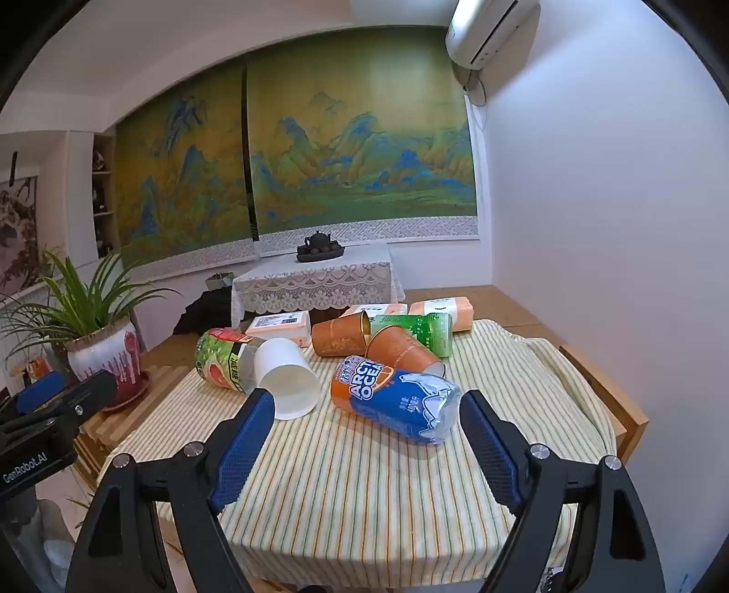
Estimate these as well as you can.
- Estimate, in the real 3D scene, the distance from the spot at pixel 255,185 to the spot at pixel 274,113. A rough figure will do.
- About 2 ft.
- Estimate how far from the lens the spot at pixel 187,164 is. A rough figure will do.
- About 5 ft.
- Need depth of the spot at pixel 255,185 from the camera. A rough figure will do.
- About 5 ft.
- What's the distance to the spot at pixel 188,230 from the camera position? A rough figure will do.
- About 6 ft.
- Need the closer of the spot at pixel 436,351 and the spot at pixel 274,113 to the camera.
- The spot at pixel 436,351.
